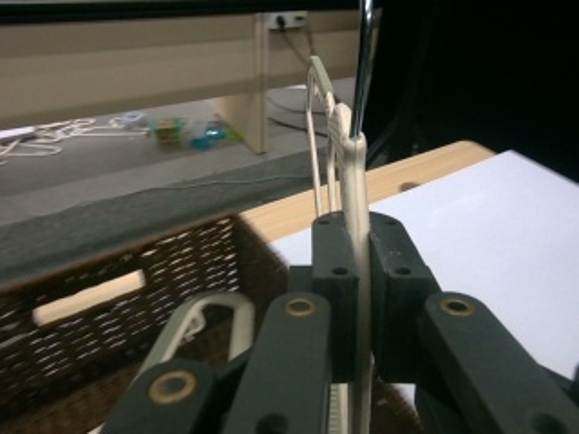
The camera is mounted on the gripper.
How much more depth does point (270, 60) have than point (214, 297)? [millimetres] ~1330 millimeters
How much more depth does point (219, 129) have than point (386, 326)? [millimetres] ~2101 millimeters
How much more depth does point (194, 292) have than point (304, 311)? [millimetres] ~325 millimeters
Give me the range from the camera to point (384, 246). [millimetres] ~89 millimeters
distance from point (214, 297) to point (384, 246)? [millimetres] ~331 millimeters
